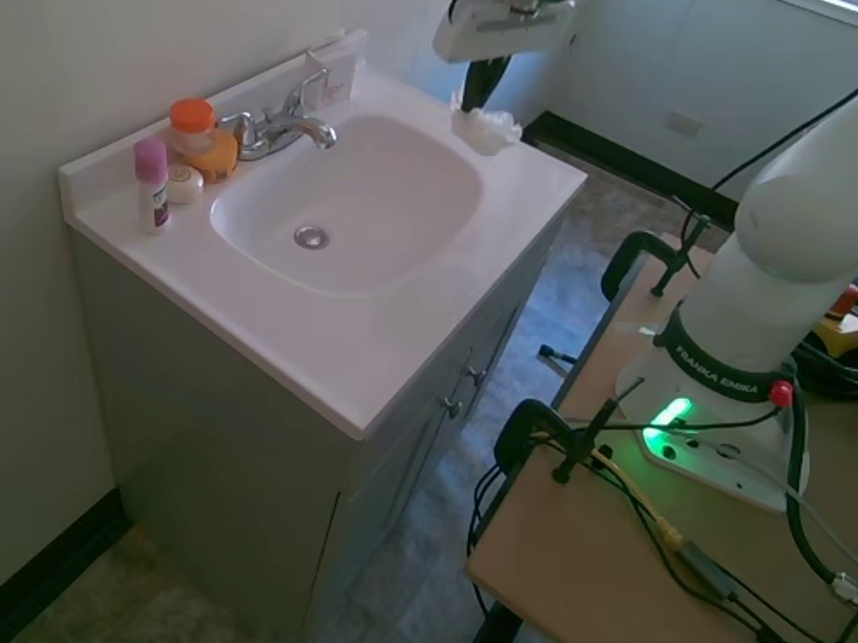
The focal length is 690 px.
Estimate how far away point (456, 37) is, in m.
0.792
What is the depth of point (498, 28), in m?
0.821
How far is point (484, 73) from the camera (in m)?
0.878
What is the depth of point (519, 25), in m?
0.841
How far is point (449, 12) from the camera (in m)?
0.782
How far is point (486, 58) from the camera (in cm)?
85.8
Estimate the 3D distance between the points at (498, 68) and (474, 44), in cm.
8.4
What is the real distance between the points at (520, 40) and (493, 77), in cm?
5.7
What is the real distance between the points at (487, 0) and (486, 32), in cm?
3.9
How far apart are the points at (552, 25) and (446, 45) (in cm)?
16.7
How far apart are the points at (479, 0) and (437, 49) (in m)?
0.071
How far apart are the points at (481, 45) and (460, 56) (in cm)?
3.1
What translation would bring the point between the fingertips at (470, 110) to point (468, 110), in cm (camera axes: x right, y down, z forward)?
-0.4, 0.2, -1.0
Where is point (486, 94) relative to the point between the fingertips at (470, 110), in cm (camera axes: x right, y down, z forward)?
1.6, -1.6, -2.6
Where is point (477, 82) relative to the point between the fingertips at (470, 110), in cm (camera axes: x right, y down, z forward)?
0.0, -2.7, -4.7
